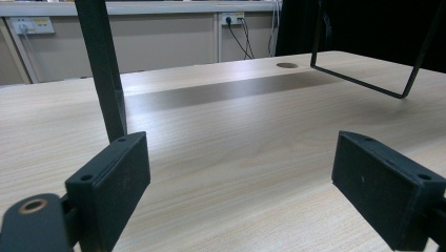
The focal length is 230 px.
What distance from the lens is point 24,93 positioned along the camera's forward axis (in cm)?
32.8

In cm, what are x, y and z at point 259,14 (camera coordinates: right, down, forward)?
(24.2, -72.3, 146.4)

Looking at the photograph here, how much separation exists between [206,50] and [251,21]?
1.130ft

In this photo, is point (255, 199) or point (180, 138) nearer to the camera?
point (255, 199)

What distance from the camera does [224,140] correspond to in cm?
21.5

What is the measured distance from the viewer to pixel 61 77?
1221mm

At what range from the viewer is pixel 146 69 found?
4.452 feet

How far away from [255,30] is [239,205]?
5.027 ft

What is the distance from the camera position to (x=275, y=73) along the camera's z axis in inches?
16.63

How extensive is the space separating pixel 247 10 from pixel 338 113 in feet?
4.44

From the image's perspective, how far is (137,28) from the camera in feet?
4.04

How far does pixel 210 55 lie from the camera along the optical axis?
1.46m

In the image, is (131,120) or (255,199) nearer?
(255,199)

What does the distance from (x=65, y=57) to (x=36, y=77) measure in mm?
180

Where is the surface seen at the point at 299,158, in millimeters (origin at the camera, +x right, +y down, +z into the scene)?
(65, 28, 192)

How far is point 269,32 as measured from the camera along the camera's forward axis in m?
1.55

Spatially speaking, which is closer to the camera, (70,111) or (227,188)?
(227,188)
